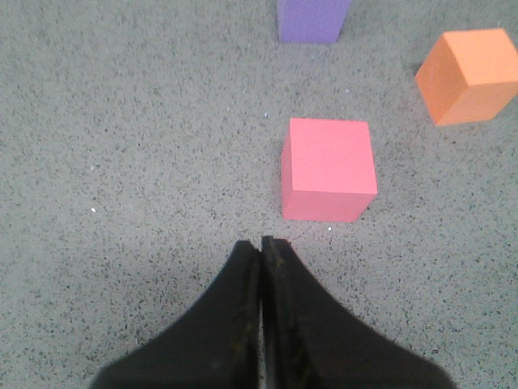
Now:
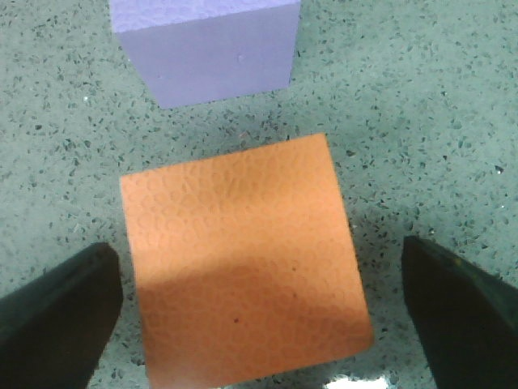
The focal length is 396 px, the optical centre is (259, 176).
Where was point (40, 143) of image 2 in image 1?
[226, 44]
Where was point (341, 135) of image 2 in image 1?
[356, 63]
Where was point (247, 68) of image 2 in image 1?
[323, 24]
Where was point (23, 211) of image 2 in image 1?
[217, 66]
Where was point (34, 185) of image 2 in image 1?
[222, 58]
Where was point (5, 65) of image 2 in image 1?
[212, 13]
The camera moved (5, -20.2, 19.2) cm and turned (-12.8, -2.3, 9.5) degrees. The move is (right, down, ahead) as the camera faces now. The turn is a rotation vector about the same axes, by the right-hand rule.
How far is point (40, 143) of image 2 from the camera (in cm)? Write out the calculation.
Same point in image 1: (226, 44)
Lens distortion: small
Corrected for the turn = (226, 44) rotated by (12.8, 2.3, -9.5) degrees = (208, -56)
Shift in y = -56 - 143 = -199 px
Pixels from centre = -56 - 176 = -232 px
Depth = (focal length * move down - pixels from centre * move ahead) / shift = (396 * (-20.2) - (-232) * 19.2) / (-199) = (-7999.2 - (-4454.4)) / (-199) = -3544.8 / (-199) = 17.8 cm
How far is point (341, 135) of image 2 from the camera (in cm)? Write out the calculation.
Same point in image 1: (356, 63)
Lens distortion: small
Corrected for the turn = (356, 63) rotated by (12.8, 2.3, -9.5) degrees = (354, -61)
Shift in y = -61 - 135 = -196 px
Pixels from centre = -61 - 176 = -237 px
Depth = (focal length * move down - pixels from centre * move ahead) / shift = (396 * (-20.2) - (-237) * 19.2) / (-196) = (-7999.2 - (-4550.4)) / (-196) = -3448.8 / (-196) = 17.6 cm
